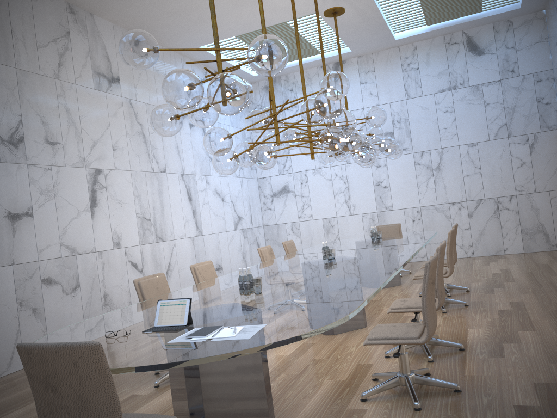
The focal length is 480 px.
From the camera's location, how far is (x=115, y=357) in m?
2.34

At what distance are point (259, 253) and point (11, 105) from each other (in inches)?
151

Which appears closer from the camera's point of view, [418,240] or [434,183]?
[418,240]

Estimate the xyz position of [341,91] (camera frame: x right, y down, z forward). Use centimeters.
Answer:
(61, -114, 468)

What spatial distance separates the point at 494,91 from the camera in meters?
10.4

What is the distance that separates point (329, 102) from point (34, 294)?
174 inches

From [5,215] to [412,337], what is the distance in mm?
4948

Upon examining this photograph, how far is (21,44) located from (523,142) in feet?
31.0

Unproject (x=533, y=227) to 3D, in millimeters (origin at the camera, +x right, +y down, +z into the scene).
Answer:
(5418, 398, 10233)

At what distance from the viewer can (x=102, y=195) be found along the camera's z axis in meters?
7.37

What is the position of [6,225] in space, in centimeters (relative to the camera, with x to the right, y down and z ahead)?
(-328, 19, 581)

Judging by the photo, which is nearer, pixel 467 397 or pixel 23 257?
pixel 467 397

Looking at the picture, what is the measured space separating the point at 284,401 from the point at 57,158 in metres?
4.80

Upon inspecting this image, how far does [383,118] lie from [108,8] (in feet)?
15.3

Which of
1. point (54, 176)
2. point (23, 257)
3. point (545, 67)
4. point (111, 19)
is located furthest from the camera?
point (545, 67)

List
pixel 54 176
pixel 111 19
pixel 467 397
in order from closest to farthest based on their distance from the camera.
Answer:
1. pixel 467 397
2. pixel 54 176
3. pixel 111 19

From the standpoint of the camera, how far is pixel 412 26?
33.7ft

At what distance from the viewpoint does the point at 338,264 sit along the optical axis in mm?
5126

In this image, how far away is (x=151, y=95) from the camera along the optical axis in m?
8.83

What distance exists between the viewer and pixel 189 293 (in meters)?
4.33

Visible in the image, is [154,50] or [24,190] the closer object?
[154,50]

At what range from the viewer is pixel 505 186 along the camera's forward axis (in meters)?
10.4

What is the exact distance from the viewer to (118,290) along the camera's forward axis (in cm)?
744
